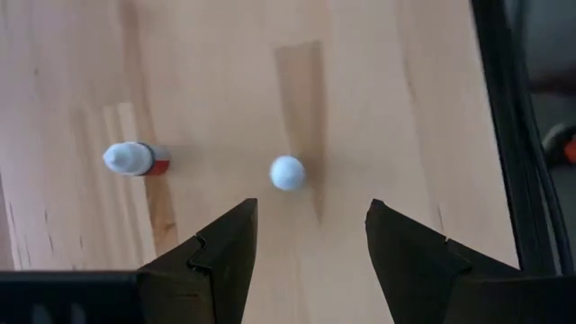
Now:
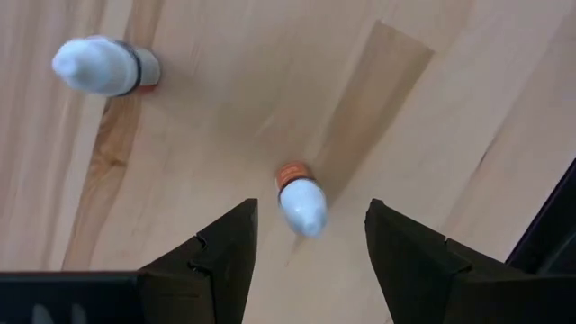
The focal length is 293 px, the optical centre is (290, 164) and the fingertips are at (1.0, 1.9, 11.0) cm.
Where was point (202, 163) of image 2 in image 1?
[220, 204]
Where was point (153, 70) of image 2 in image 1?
[162, 153]
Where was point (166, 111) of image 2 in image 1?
[182, 175]
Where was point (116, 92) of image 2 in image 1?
[140, 169]
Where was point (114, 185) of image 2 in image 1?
[174, 243]
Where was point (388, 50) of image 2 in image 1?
[292, 60]
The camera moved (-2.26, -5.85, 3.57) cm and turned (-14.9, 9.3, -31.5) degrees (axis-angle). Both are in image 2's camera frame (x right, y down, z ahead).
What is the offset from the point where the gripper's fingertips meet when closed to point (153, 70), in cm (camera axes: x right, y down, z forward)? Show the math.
Same point in image 1: (162, 153)
Lens distortion: small
Without the rotation = (162, 153) rotated by (14.9, -9.3, 31.5) degrees = (142, -20)
Disparity in y = -20 - 70 = -90 px
Pixels from centre = -20 - 164 = -184 px
Depth = (focal length * move down - pixels from centre * move ahead) / disparity = (293 * (-5.85) - (-184) * 3.57) / (-90) = (-1714.05 - (-656.88)) / (-90) = -1057.17 / (-90) = 11.7 cm
Right of the camera = (x - centre x) * depth / focal length = (153 - 290) * 11.7 / 293 = -5.5 cm
Down from the camera = (y - centre y) * depth / focal length = (70 - 164) * 11.7 / 293 = -3.8 cm
From the fingertips = (right, down, depth) - fingertips = (-5.5, -3.8, 11.7) - (1.0, 1.9, 11.0) = (-6.5, -5.7, 0.7) cm
Between the fingers? no
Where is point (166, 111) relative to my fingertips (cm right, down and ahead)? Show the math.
Same point in image 1: (182, 175)
Lens distortion: small
Without the rotation = (182, 175) rotated by (14.9, -9.3, 31.5) degrees = (153, 18)
Disparity in y = 18 - 111 = -93 px
Pixels from centre = 18 - 164 = -146 px
Depth = (focal length * move down - pixels from centre * move ahead) / disparity = (293 * (-5.85) - (-146) * 3.57) / (-93) = (-1714.05 - (-521.22)) / (-93) = -1192.83 / (-93) = 12.8 cm
Right of the camera = (x - centre x) * depth / focal length = (166 - 290) * 12.8 / 293 = -5.4 cm
Down from the camera = (y - centre y) * depth / focal length = (111 - 164) * 12.8 / 293 = -2.3 cm
From the fingertips = (right, down, depth) - fingertips = (-5.4, -2.3, 12.8) - (1.0, 1.9, 11.0) = (-6.4, -4.2, 1.8) cm
Between the fingers? no
